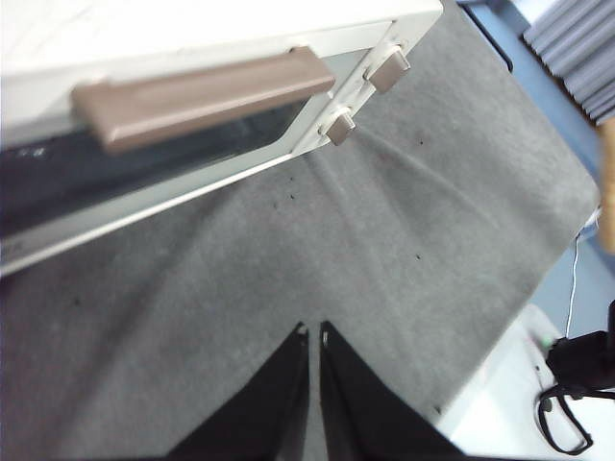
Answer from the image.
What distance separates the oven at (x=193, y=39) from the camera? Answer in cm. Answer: Around 19.2 centimeters.
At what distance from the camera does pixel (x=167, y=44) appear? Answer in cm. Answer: The depth is 18.4 centimeters.
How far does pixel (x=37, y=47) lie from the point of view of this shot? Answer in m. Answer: Close to 0.154 meters.
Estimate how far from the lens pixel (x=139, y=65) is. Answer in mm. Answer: Somewhere near 181 millimeters.
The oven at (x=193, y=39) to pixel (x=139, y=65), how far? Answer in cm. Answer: Just about 2.7 centimeters.
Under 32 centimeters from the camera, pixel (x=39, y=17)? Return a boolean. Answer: True
